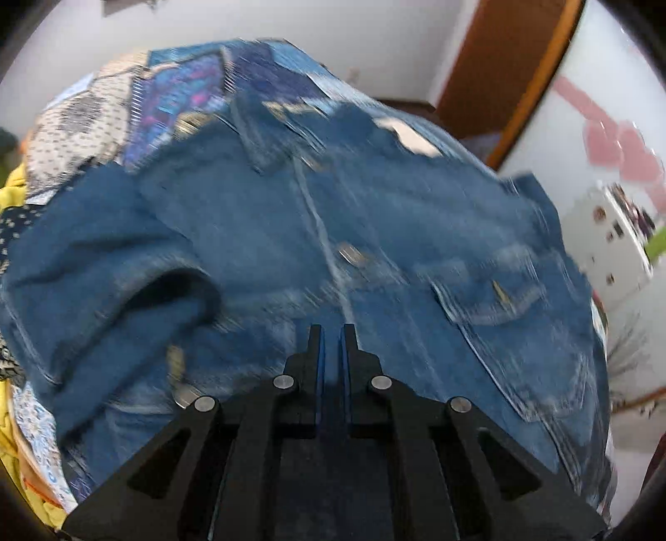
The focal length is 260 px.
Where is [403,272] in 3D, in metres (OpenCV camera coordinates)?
(0.047, 0.003, 0.171)

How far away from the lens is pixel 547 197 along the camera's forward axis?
9.77 inches

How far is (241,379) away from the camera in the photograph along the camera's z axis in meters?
0.115

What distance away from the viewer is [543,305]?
0.180m

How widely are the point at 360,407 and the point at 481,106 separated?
209.7 centimetres

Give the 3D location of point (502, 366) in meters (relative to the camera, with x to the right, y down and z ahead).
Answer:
(0.114, 0.067, 0.136)

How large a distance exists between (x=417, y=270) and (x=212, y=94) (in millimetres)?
389

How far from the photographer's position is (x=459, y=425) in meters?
0.052

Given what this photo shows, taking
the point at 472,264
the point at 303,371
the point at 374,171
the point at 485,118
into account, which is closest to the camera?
the point at 303,371

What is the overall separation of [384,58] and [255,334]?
192.0cm

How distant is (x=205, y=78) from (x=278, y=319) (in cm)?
44.4

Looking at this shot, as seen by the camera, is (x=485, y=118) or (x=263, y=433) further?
(x=485, y=118)

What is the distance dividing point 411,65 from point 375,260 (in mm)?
2035

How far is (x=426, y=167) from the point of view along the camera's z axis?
0.260 meters

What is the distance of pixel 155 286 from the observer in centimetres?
10.9

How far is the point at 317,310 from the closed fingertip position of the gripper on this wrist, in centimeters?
1.8

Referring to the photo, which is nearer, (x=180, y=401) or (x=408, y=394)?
(x=408, y=394)

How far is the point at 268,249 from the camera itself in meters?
0.158

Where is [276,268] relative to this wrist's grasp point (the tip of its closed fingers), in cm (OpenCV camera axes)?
(-3.5, -3.4, 2.1)

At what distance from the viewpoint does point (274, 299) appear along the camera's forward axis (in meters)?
0.141

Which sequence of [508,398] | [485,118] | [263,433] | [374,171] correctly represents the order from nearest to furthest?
[263,433] → [508,398] → [374,171] → [485,118]

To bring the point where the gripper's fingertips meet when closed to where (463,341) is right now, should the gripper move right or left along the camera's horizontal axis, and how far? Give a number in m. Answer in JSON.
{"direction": "right", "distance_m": 0.085}

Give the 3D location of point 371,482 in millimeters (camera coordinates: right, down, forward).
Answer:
(17, 99, 86)

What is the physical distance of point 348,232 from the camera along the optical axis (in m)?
0.179

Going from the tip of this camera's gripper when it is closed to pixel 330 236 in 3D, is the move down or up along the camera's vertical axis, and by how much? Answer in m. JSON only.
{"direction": "up", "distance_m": 0.056}

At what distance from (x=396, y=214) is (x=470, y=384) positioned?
144mm

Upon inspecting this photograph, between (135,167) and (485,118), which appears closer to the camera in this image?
(135,167)
